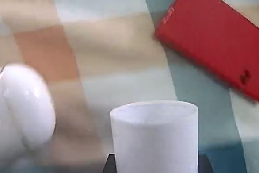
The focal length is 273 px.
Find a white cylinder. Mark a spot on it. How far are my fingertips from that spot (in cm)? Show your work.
Where the fingertips would meet: at (154, 161), depth ≈ 13.1 cm
White cylinder: at (154, 158), depth ≈ 8.6 cm
Ahead = object depth - fingertip depth = 8.6 - 13.1 = -4.5 cm
Right of the fingertips ≈ 0.0 cm
Down from the fingertips ≈ -1.3 cm
Distance = sqrt(ahead^2 + right^2 + down^2) = sqrt((-4.5)^2 + 0.0^2 + (-1.3)^2) = 4.7 cm
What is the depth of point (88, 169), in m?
0.133
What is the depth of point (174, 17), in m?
0.126
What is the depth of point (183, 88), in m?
0.134
